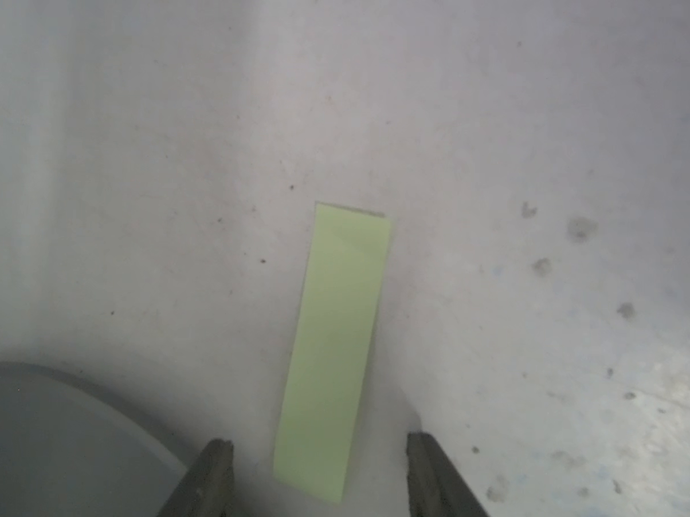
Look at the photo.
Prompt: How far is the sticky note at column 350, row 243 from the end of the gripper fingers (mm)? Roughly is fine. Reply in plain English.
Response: Distance is 50mm.

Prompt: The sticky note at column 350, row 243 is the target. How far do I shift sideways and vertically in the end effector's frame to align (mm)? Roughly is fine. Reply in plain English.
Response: You'd move 13mm right and 42mm up.

